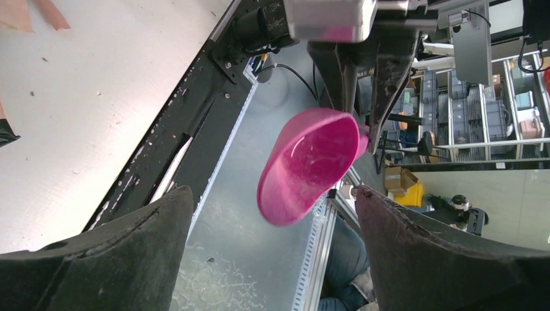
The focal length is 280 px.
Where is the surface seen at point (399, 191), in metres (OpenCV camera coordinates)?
(1.772, 0.505, 4.012)

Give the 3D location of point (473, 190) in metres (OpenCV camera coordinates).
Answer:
(2.766, 0.473, 3.885)

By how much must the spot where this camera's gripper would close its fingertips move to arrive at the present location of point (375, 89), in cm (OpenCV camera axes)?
(7.7, -6.9, 6.3)

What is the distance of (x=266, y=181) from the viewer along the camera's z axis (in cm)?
14.2

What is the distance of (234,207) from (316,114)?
360 millimetres

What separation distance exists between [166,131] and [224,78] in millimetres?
154

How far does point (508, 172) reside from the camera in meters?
3.565

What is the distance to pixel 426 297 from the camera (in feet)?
0.252

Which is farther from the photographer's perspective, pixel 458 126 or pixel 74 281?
pixel 458 126

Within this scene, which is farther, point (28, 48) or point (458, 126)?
point (458, 126)

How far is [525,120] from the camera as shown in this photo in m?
3.374

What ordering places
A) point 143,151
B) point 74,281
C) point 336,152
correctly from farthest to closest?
point 143,151
point 336,152
point 74,281

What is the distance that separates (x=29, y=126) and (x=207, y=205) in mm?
243

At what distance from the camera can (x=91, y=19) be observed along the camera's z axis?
1.068ft

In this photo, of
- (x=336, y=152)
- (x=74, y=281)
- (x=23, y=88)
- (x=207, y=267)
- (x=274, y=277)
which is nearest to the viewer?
(x=74, y=281)

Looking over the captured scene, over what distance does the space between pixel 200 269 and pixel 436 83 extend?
4.473 meters

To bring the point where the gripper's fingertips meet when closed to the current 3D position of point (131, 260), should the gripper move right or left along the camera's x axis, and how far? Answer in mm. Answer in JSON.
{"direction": "left", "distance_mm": 42}

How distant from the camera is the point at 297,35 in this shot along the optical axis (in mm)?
146

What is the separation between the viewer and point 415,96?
159.04 inches

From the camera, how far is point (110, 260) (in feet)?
0.241

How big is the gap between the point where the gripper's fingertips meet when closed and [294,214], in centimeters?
2.1

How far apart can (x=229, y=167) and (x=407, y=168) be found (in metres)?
4.154

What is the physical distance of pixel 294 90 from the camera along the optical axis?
2.242 feet

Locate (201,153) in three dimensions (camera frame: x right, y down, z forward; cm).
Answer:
(-11.8, -0.4, 44.0)

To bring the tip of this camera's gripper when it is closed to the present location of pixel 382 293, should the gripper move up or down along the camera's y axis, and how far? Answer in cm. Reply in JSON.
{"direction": "down", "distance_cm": 3.6}

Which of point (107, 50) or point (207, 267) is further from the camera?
point (207, 267)

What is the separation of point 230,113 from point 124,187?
0.218 metres
